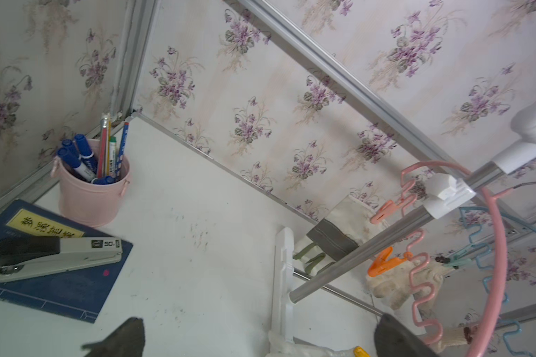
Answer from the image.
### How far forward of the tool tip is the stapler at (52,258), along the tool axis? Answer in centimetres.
Roughly 19.1 cm

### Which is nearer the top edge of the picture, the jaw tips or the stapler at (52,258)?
The stapler at (52,258)

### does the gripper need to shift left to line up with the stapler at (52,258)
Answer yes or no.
Yes

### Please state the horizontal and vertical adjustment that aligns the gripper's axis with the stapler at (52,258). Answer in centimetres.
Left 28.7 cm, then down 13.2 cm

